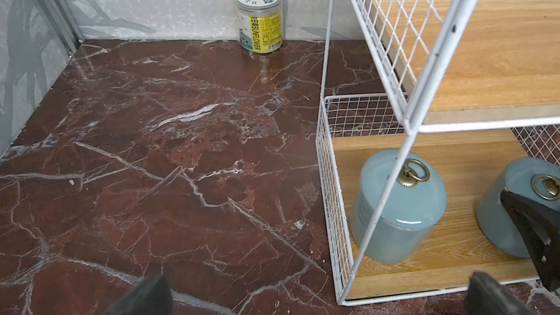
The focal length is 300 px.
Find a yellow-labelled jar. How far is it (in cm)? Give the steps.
Location: (259, 20)
Endpoints: (238, 20), (282, 18)
Span in pixels = √((282 − 238)² + (20 − 18)²) = 44 px
True span ≈ 7.7 cm
Distance from the camera = focal length × true span ÷ span in pixels = 300 × 7.7 ÷ 44 = 52.5 cm
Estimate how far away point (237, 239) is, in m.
0.33
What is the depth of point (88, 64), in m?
0.51
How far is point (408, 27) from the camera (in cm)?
15.7
